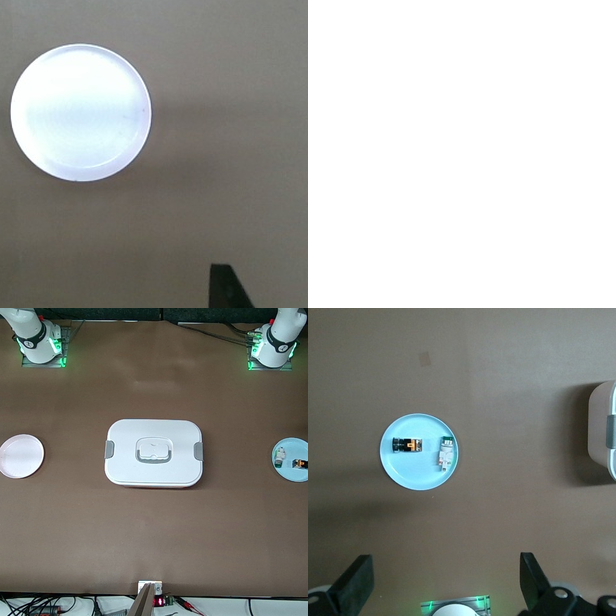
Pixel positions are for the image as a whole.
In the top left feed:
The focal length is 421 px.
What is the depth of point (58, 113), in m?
0.570
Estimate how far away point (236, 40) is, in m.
0.559
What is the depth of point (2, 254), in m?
0.612
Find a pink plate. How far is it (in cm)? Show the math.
Pixel: (80, 111)
Edge pixels: (31, 63), (130, 162)
Size in pixels = √((130 - 31)² + (162 - 63)²) = 140 px
True size ≈ 18.6 cm
Depth = focal length · true size / size in pixels = 421 · 18.6 / 140 = 55.9 cm
